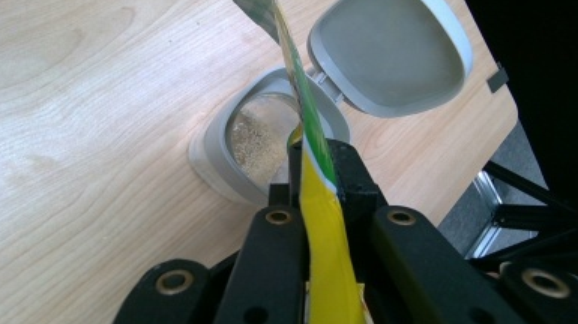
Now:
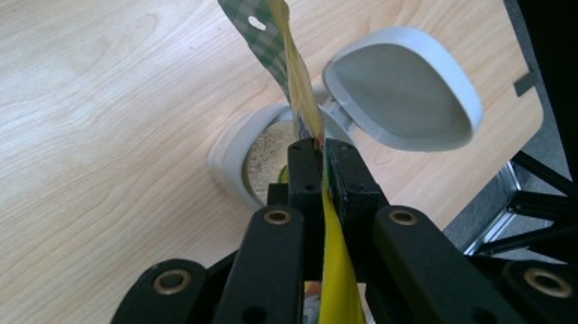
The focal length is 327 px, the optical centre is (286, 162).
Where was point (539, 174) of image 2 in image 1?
[518, 186]
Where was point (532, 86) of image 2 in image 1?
[503, 83]
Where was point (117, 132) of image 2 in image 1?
[92, 126]
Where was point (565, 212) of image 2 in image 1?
[547, 221]
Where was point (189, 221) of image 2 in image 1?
[173, 221]
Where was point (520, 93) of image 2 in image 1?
[493, 90]
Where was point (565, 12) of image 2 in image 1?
[519, 33]
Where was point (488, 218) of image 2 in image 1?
[475, 233]
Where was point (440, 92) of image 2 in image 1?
[429, 32]
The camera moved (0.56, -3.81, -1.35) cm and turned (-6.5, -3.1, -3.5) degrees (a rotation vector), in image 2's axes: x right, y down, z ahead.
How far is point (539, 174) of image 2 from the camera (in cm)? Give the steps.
Same point in image 1: (518, 186)
Lens distortion: small
Corrected for the turn = (518, 186) rotated by (6.5, 3.1, 3.5) degrees = (544, 164)
Shift in y = 164 - 174 = -10 px
Pixels from centre = 164 - 162 = 2 px
Depth = (focal length * move down - pixels from centre * move ahead) / shift = (327 * (-3.81) - 2 * (-1.35)) / (-10) = (-1245.87 - (-2.7)) / (-10) = -1243.17 / (-10) = 124.3 cm
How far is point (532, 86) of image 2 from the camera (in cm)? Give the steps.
Same point in image 1: (503, 83)
Lens distortion: small
Corrected for the turn = (503, 83) rotated by (6.5, 3.1, 3.5) degrees = (543, 54)
Shift in y = 54 - 86 = -32 px
Pixels from centre = 54 - 162 = -108 px
Depth = (focal length * move down - pixels from centre * move ahead) / shift = (327 * (-3.81) - (-108) * (-1.35)) / (-32) = (-1245.87 - 145.8) / (-32) = -1391.67 / (-32) = 43.5 cm
